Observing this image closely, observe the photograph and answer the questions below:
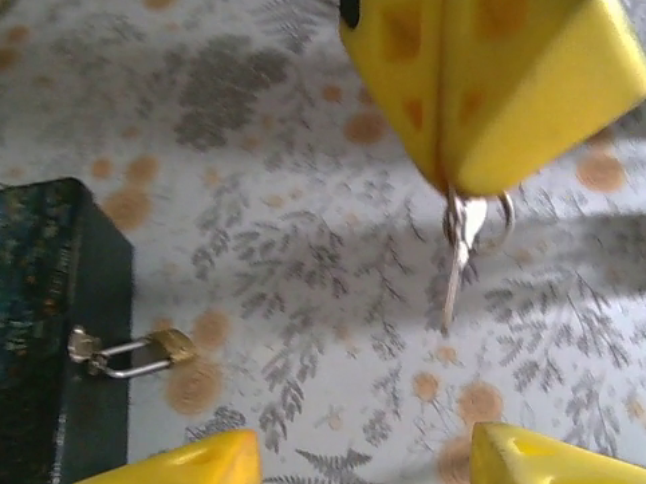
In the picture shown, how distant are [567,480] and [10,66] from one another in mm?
657

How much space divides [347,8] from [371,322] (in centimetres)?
29.5

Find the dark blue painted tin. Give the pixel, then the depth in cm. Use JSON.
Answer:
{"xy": [3, 315], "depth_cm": 31.9}

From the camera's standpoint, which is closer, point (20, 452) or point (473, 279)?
point (20, 452)

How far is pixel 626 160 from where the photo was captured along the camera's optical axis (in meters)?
0.421

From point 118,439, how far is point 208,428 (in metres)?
0.057

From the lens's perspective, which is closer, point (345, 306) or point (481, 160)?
point (481, 160)

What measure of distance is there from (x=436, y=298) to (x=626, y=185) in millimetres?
187

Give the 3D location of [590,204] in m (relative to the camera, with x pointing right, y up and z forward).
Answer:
(0.214, 0.030, 0.405)

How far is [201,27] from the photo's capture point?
0.571 m

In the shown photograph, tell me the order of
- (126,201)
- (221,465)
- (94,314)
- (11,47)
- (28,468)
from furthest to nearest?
(11,47)
(126,201)
(94,314)
(28,468)
(221,465)

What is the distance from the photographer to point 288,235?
0.425 m

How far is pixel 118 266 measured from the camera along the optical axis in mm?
395

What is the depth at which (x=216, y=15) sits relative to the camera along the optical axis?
57.8 centimetres

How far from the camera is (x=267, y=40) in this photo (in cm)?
54.8

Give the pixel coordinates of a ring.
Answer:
(508, 221)

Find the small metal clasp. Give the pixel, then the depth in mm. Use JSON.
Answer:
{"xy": [85, 345], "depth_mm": 317}

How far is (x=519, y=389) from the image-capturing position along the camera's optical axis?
34.0 centimetres

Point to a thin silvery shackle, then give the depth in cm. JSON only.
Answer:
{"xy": [137, 372], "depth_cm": 33.3}

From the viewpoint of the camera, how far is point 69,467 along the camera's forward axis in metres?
0.279

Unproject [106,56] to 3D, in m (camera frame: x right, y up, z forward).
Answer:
(-0.225, 0.192, 0.563)
